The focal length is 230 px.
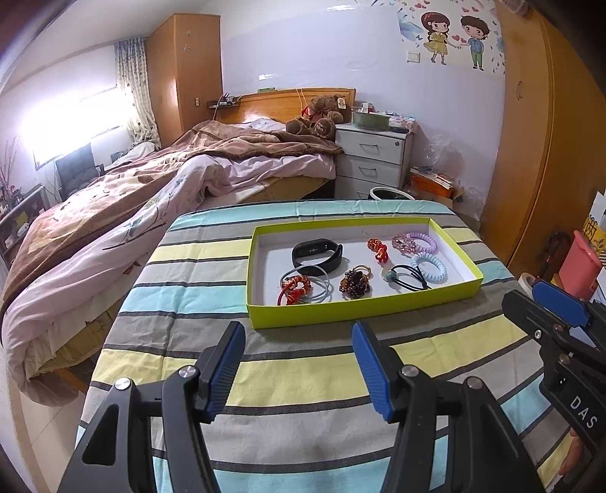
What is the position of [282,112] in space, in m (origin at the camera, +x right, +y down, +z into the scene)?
(-0.150, -1.272, 1.634)

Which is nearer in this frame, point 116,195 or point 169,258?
point 169,258

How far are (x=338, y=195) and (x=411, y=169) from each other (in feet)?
1.75

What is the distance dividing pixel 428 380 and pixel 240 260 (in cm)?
28.3

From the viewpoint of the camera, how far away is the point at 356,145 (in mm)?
1124

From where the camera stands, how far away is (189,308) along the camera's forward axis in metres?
0.24

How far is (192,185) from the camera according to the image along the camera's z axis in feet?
2.06

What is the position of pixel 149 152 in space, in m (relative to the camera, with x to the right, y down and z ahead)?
(-1.616, -1.203, 1.875)

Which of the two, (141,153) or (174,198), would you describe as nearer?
(174,198)

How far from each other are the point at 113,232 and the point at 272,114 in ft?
5.68

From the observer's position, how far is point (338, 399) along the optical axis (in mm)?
167

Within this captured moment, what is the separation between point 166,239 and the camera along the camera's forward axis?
369mm

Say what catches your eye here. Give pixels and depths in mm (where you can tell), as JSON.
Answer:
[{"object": "red beaded bracelet", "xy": [296, 288]}, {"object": "bead", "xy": [407, 277]}, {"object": "bed", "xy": [152, 190], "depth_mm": 739}, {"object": "striped cloth", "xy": [303, 379], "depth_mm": 183}, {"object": "black fitness band", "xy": [317, 254]}, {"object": "dark beaded bracelet", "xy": [354, 284]}]

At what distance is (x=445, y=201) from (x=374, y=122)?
0.66m

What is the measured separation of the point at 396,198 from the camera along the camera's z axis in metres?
1.15

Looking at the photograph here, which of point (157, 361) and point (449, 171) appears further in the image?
point (449, 171)

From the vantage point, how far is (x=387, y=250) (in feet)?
1.05

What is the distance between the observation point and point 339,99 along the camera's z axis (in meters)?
1.24
